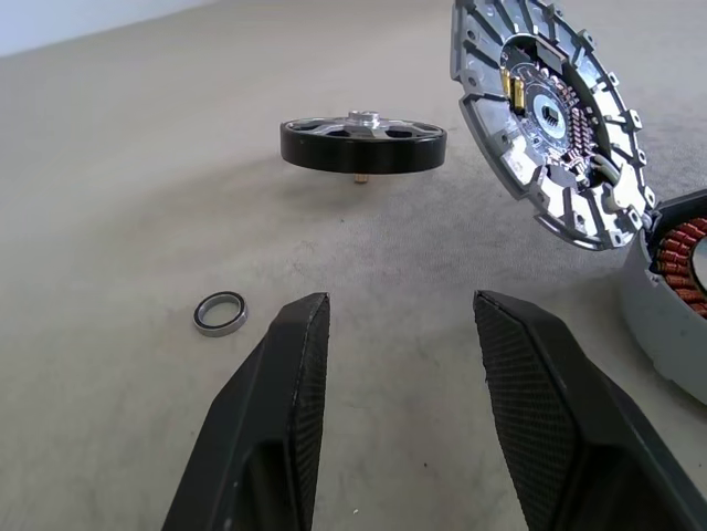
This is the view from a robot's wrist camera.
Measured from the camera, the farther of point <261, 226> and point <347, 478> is point <261, 226>.
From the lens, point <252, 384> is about 2.7 inches away.
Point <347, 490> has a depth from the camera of 4.4 inches.
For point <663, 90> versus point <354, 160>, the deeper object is point <663, 90>.
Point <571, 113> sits 5.8 inches from the camera.
